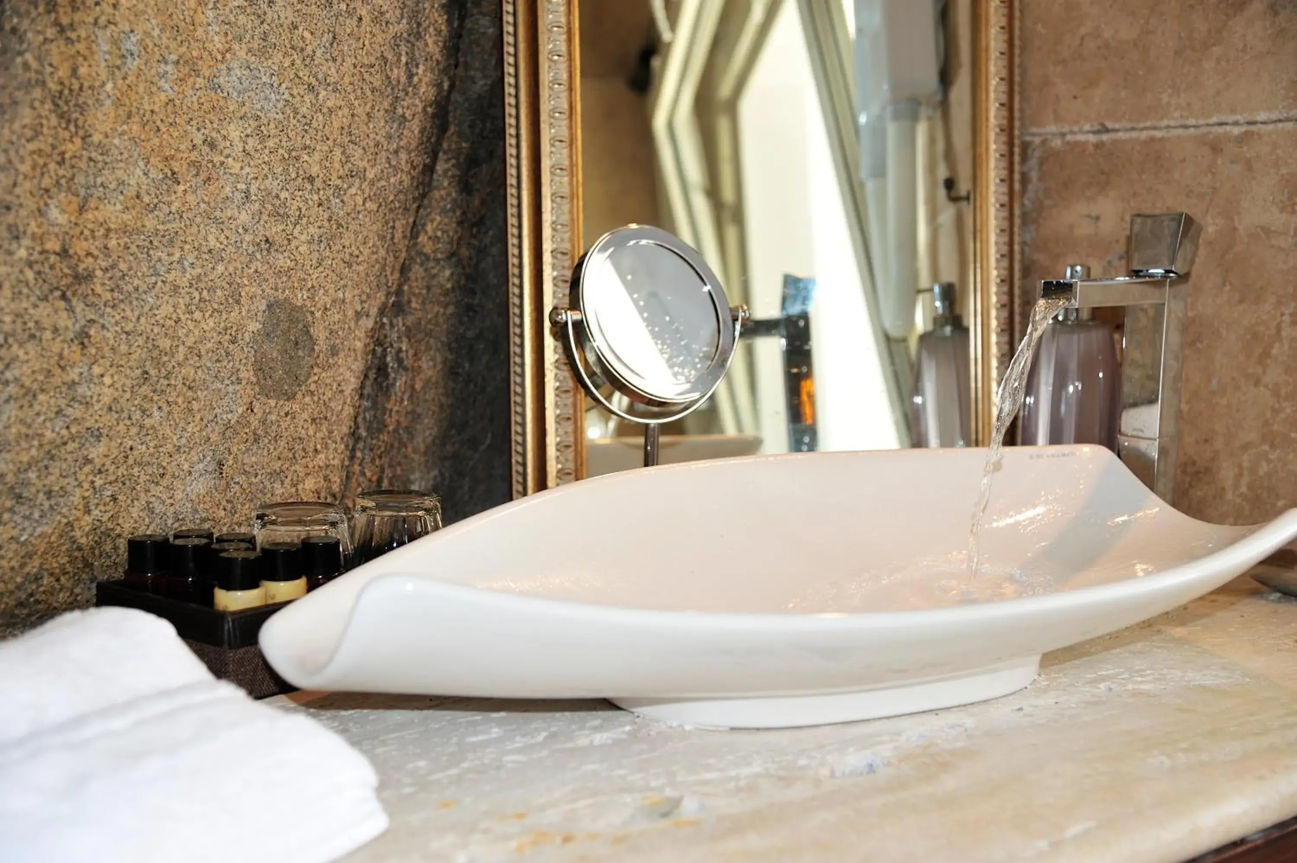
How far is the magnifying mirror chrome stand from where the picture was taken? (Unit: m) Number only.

1.56

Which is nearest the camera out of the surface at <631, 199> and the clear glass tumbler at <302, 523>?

clear glass tumbler at <302, 523>

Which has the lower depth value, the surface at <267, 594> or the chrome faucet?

surface at <267, 594>

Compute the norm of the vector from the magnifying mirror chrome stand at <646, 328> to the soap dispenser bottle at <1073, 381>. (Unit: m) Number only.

0.41

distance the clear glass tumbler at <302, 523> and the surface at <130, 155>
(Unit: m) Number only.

0.30

